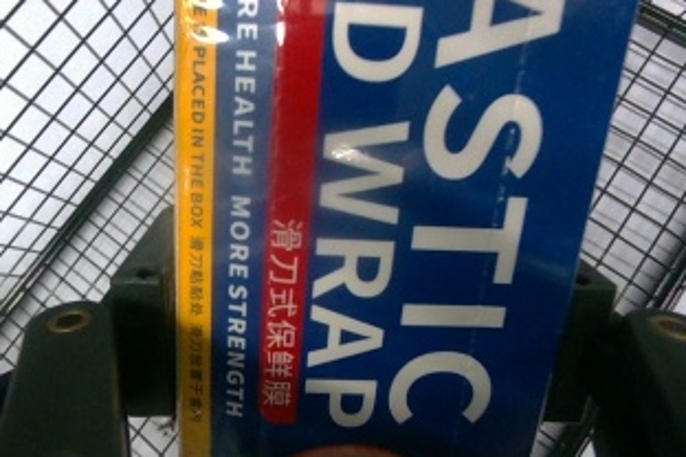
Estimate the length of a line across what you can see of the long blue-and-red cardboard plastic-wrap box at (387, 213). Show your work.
True span: about 4.8 cm
Opposite edges: (176, 213), (588, 213)
Span in pixels = 588 - 176 = 412 px
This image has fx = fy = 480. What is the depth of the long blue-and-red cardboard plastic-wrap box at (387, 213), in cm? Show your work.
Distance from the camera = focal length * true span / span in pixels = 480 * 4.8 / 412 = 5.6 cm
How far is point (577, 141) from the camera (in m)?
0.053
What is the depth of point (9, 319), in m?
0.199
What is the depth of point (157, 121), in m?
0.210
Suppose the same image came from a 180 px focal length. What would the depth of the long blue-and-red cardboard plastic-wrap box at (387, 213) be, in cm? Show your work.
Distance from the camera = focal length * true span / span in pixels = 180 * 4.8 / 412 = 2.1 cm
